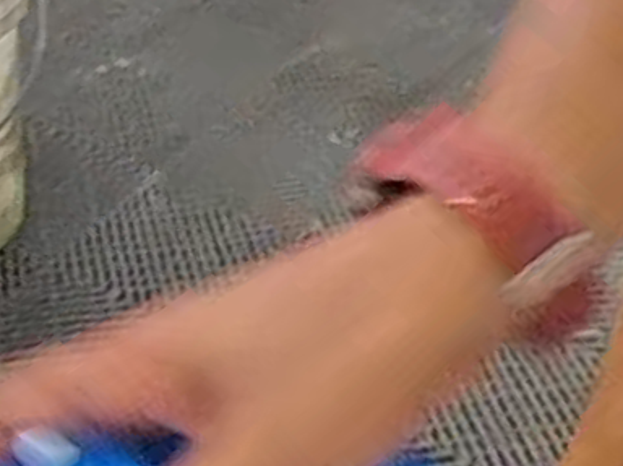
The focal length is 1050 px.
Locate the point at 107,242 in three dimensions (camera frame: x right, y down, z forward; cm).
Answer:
(-23.5, 1.1, 119.8)

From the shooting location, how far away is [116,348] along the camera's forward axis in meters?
0.292

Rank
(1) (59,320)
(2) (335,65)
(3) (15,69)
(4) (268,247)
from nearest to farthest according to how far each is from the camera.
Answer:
(3) (15,69), (1) (59,320), (4) (268,247), (2) (335,65)

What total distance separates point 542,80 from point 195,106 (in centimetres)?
119.4

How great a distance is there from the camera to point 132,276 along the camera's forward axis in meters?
1.179

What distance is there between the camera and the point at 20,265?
1.142m

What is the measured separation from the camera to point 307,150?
54.90 inches

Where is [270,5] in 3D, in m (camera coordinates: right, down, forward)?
(-0.069, -0.382, 1.762)

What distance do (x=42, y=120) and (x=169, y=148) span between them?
0.543 ft

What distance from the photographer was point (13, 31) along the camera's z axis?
98.4 centimetres

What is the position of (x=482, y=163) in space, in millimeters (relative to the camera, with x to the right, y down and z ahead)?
(44, -18, 278)

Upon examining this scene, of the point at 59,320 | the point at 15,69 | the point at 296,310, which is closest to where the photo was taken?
the point at 296,310

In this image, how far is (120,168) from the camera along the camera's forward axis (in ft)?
4.271

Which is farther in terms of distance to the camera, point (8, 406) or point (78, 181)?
point (78, 181)

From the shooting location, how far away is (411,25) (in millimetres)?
1644

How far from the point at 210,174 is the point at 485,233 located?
43.37 inches

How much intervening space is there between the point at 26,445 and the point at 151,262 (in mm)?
912

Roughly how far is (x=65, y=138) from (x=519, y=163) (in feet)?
3.617

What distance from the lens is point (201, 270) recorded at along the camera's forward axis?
121.9cm

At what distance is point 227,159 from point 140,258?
22.9 cm

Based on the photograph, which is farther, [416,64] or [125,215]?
[416,64]

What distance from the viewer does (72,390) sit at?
0.965ft

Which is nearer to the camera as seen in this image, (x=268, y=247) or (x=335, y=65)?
(x=268, y=247)
